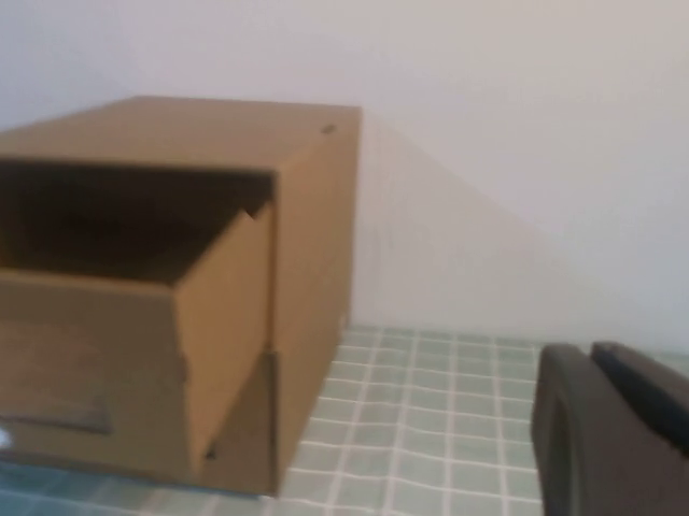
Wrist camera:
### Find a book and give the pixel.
not in this picture

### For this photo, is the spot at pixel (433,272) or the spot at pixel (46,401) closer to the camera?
the spot at pixel (46,401)

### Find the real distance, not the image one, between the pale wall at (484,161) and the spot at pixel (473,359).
0.231 m

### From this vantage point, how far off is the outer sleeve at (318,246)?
0.599 m

